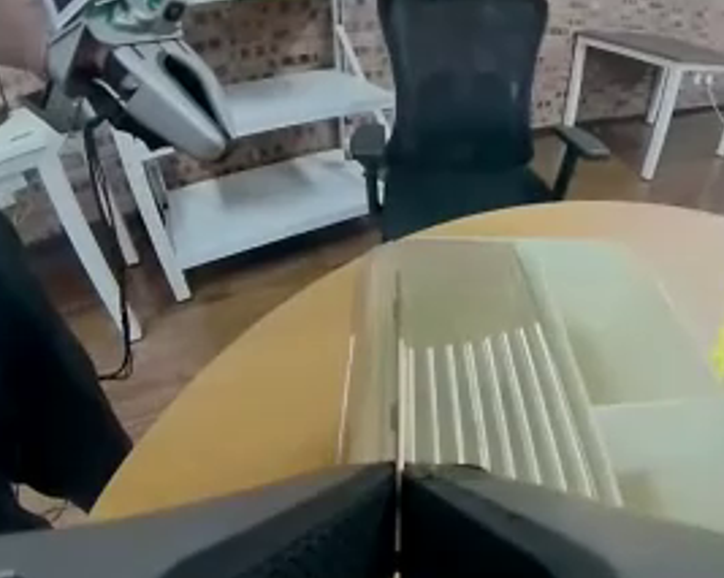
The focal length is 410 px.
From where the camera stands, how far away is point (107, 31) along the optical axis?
0.22 meters

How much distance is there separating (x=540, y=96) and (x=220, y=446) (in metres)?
2.84

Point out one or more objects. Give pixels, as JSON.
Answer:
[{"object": "ribbed lid", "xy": [508, 392]}]

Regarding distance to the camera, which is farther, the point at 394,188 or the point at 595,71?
the point at 595,71

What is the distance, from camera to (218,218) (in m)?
1.66

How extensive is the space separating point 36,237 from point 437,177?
1.99 m

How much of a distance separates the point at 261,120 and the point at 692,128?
3.54 m

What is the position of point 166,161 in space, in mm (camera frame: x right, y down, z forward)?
(-939, -596, 1817)

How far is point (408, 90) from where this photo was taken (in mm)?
1152

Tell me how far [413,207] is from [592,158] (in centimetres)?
46.7

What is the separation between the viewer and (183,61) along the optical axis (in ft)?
0.91

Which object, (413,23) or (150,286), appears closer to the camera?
(413,23)

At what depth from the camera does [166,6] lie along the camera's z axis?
250 mm

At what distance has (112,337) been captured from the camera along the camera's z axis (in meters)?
1.42

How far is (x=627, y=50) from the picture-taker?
1.82 meters

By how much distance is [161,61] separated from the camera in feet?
0.87

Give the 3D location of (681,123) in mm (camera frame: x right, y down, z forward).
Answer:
(2748, -1405, 2770)

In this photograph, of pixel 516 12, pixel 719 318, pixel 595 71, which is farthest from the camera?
pixel 595 71
